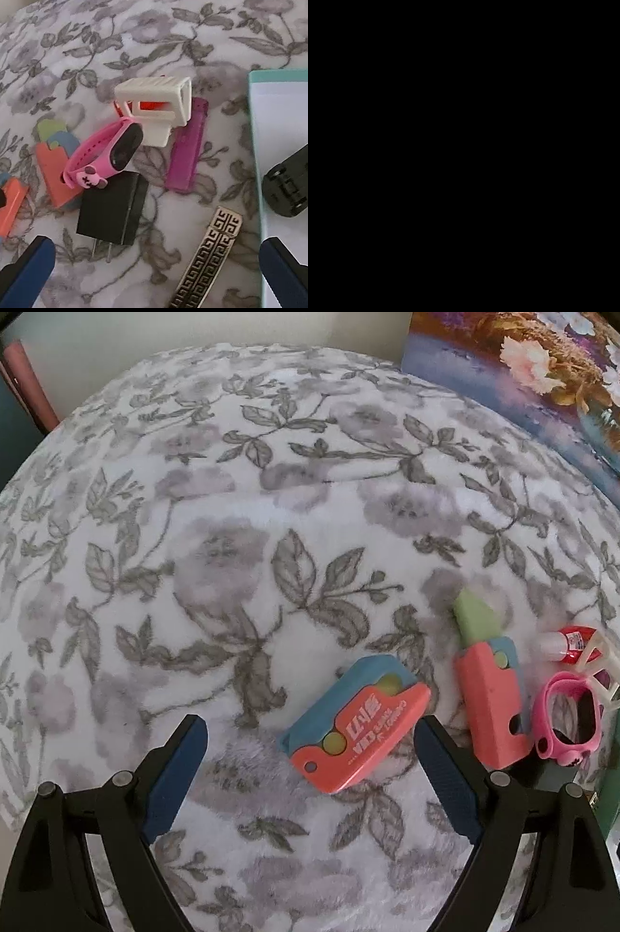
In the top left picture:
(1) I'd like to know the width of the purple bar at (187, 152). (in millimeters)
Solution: Approximately 22mm.
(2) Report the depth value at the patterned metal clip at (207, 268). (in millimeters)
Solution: Close to 146mm.
